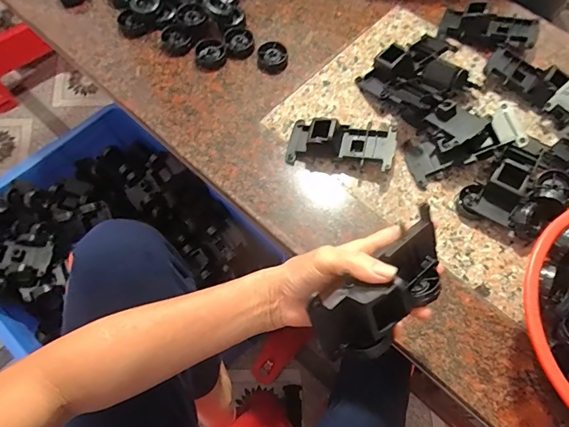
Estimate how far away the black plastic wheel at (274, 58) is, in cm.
62.8
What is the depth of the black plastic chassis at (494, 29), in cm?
63.8
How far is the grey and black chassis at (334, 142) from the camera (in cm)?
55.1
